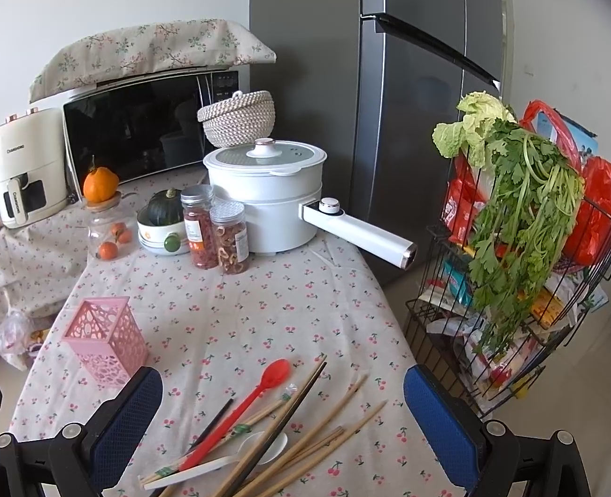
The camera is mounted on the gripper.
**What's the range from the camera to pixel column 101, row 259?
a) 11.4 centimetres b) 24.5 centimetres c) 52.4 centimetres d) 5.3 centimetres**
c

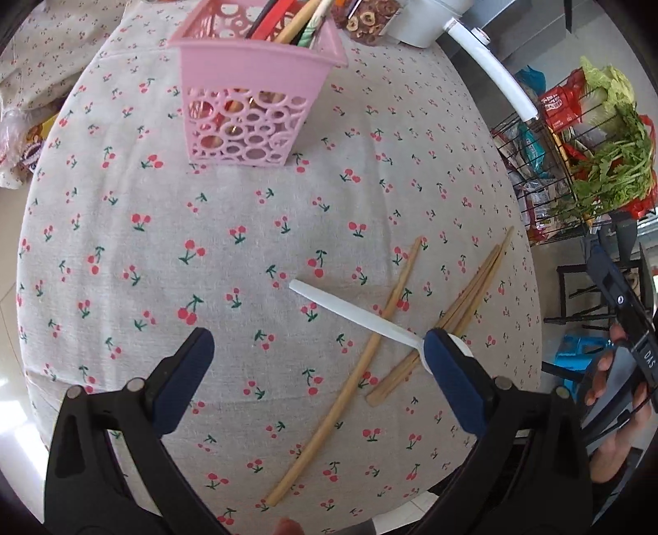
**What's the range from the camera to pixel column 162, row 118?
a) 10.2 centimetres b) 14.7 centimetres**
b

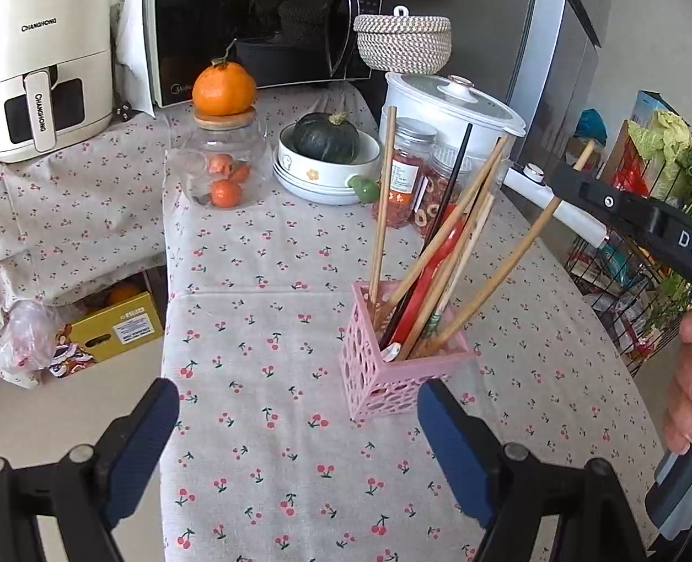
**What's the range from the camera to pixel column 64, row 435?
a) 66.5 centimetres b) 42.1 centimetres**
b

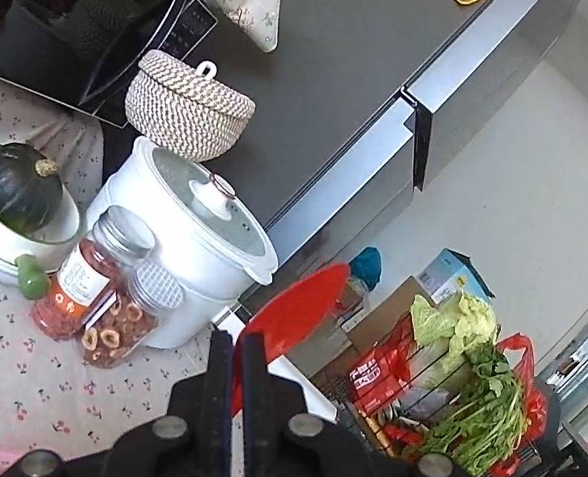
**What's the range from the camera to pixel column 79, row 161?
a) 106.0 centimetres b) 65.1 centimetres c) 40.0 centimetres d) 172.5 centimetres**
b

